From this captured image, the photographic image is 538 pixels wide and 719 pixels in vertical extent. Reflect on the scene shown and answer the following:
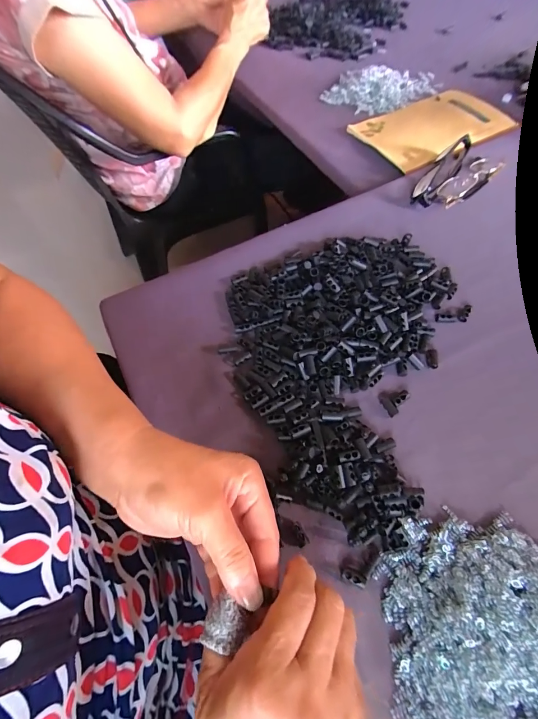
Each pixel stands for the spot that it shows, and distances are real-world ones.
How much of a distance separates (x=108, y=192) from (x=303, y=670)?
0.803 metres

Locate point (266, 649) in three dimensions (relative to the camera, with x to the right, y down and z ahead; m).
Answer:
(-0.001, 0.140, 0.165)

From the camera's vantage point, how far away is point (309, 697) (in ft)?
0.517

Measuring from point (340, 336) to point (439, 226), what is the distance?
0.686 feet

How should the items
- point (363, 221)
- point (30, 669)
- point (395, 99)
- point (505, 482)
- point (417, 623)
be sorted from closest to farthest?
point (30, 669) → point (417, 623) → point (505, 482) → point (363, 221) → point (395, 99)

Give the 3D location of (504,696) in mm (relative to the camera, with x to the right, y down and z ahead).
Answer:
(152, 218, 220)

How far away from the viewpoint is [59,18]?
38.3cm

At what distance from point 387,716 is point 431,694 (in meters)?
0.032

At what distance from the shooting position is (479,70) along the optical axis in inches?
25.08

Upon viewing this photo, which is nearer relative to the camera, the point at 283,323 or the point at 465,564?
the point at 465,564

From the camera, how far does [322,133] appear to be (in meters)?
0.560

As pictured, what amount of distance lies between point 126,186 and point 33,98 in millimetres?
226

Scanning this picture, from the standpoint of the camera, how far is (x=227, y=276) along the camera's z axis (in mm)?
392

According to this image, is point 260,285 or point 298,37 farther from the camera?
point 298,37

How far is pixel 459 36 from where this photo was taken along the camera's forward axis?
0.699m

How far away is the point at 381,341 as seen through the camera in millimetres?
331

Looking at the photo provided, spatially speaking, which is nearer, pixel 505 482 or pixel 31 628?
pixel 31 628

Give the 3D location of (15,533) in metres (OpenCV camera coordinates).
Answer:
(-0.127, 0.087, 0.170)

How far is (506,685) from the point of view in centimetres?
21.7

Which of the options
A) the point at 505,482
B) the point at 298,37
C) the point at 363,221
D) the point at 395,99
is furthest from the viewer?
the point at 298,37

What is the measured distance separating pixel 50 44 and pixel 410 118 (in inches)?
19.95

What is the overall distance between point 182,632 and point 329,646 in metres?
0.205

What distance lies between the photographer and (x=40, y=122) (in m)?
0.558
